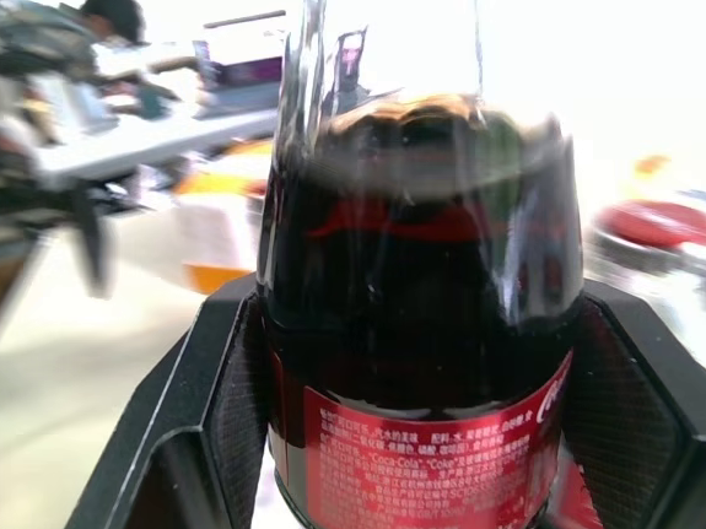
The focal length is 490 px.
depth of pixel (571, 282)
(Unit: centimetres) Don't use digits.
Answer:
Seven centimetres.
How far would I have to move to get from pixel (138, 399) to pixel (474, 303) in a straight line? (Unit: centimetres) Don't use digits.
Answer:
Four centimetres.
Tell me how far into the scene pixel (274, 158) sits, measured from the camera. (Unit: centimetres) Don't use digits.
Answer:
Seven centimetres.
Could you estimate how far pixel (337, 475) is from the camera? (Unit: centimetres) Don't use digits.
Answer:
Seven centimetres.
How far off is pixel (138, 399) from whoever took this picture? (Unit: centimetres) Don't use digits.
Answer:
Six centimetres.
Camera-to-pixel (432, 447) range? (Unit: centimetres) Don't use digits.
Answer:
Six centimetres.
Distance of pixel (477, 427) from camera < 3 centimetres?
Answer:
No.
